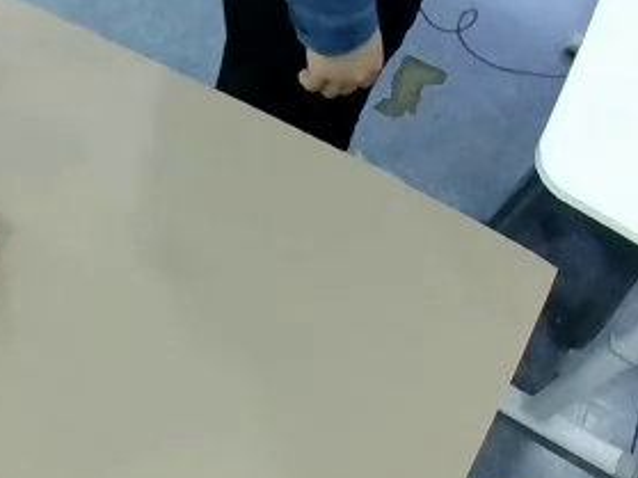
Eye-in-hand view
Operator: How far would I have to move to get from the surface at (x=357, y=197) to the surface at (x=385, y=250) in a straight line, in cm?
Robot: About 6.0 cm.
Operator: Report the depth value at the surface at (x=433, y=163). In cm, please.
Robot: About 189.5 cm.
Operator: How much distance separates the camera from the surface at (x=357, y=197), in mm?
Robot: About 807 mm.
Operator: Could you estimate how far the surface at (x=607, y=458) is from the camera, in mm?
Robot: About 1682 mm.
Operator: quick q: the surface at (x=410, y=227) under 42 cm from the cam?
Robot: No.
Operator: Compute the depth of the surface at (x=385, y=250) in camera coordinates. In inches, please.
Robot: About 31.0 in.
